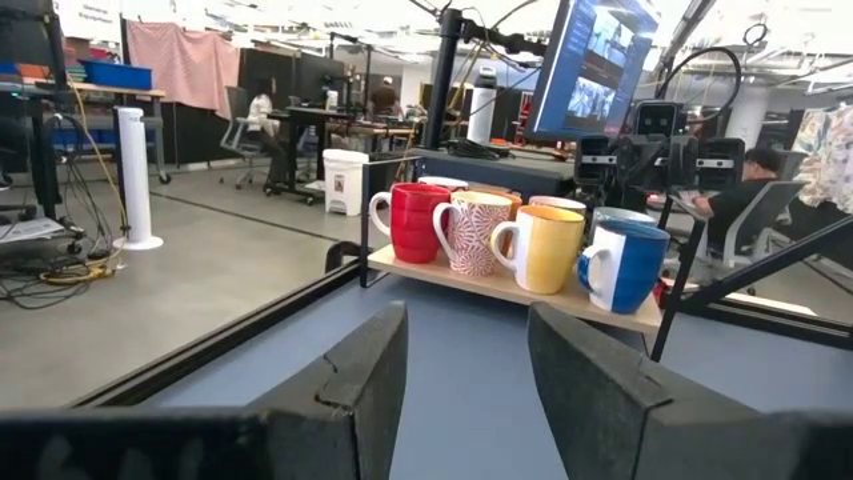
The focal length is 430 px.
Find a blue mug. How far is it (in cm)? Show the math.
Pixel: (620, 262)
Opposite edges: (581, 253), (658, 277)
Span in the image = sqrt((658 - 581)**2 + (277 - 253)**2) = 81 px
Physical span ~ 9.8 cm
Distance = focal length * physical span / span in the image = 430 * 9.8 / 81 = 52.0 cm
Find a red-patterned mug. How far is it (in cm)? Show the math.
Pixel: (477, 208)
Opposite edges: (434, 220), (490, 238)
Span in the image = sqrt((490 - 434)**2 + (238 - 220)**2) = 59 px
Physical span ~ 7.9 cm
Distance = focal length * physical span / span in the image = 430 * 7.9 / 59 = 57.6 cm
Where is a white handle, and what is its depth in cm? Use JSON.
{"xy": [383, 198], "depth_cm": 63.8}
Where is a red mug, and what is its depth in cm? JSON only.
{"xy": [413, 199], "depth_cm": 59.0}
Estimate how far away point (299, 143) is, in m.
5.25
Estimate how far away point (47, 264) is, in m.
2.69
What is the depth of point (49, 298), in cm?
231.0
